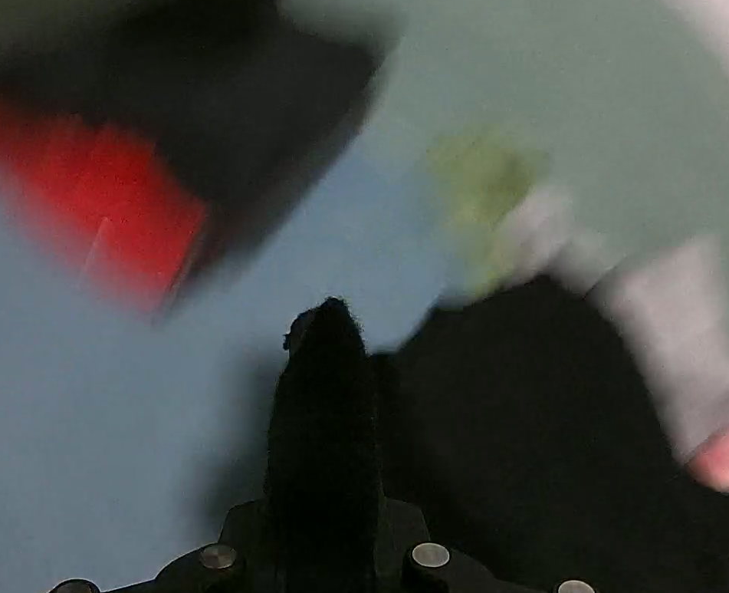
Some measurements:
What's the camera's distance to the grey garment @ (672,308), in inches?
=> 16.7 in
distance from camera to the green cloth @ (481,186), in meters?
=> 0.530 m
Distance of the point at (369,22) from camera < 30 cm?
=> Nope
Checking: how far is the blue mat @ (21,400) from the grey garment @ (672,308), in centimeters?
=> 57.3 cm
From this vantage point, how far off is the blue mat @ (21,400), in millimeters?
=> 222 mm
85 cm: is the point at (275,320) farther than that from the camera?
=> Nope
